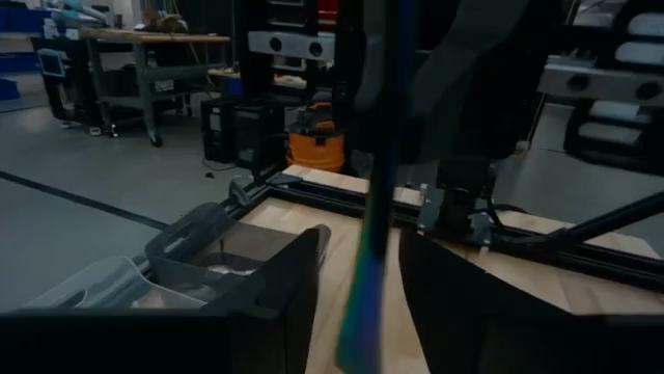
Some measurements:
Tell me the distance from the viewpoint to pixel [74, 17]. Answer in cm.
309.2 centimeters.
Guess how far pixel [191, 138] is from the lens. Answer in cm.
357.0 centimeters.
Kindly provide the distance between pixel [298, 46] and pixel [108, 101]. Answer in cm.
397.8 centimeters.
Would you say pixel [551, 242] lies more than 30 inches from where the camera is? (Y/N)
N.
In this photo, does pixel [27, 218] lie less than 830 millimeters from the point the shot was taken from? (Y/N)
N.
